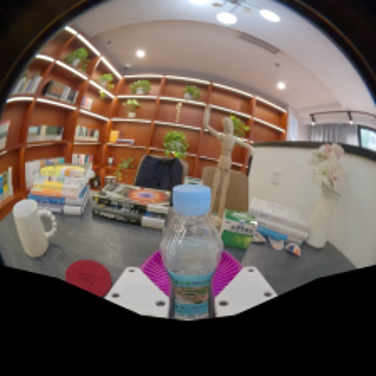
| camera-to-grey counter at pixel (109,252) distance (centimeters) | 23.9 |
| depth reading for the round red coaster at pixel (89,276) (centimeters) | 16.0 |
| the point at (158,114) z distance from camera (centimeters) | 218.9 |
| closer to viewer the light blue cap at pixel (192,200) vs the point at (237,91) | light blue cap at pixel (192,200) |
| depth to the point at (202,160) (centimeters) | 238.9 |
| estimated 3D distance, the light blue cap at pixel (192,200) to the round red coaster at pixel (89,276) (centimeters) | 22.2 |
